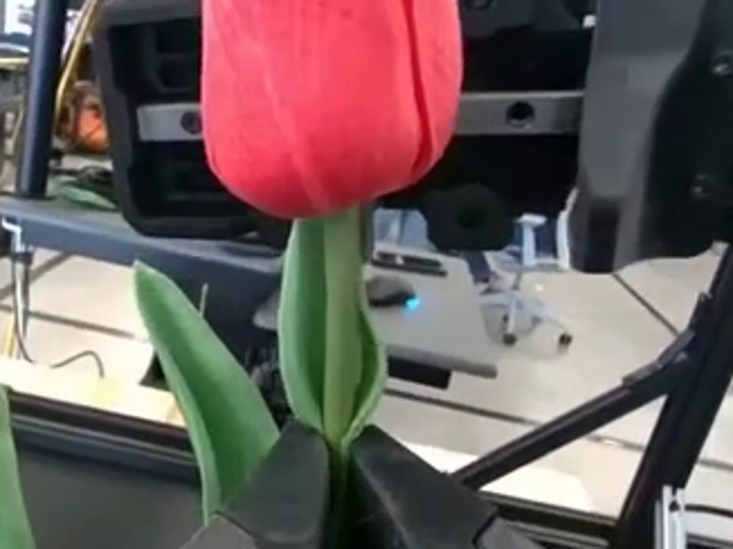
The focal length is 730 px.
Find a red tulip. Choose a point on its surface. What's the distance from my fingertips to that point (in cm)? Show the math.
Where the fingertips would meet: at (337, 454), depth ≈ 11.0 cm
Red tulip: at (331, 59), depth ≈ 8.2 cm
Ahead = object depth - fingertip depth = 8.2 - 11.0 = -2.8 cm
Right of the fingertips ≈ -0.3 cm
Down from the fingertips ≈ -4.9 cm
Total distance = √(ahead² + right² + down²) = √((-2.8)² + (-0.3)² + (-4.9)²) = 5.7 cm
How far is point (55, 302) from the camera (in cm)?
331.9
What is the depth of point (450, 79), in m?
0.089
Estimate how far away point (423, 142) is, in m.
0.088
